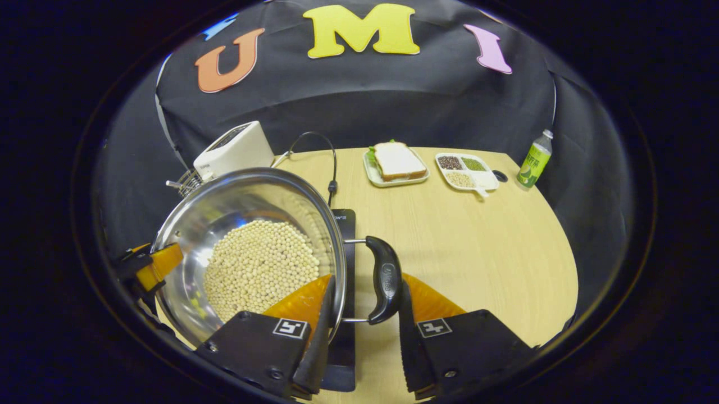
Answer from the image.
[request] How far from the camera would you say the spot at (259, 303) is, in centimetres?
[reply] 15.3 cm
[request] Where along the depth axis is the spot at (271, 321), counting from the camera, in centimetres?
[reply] 6.3 cm
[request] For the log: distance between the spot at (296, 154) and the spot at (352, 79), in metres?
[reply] 0.335 m
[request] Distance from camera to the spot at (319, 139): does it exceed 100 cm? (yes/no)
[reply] no
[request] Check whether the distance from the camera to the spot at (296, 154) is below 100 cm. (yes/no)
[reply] yes
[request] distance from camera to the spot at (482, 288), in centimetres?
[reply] 22.9 cm
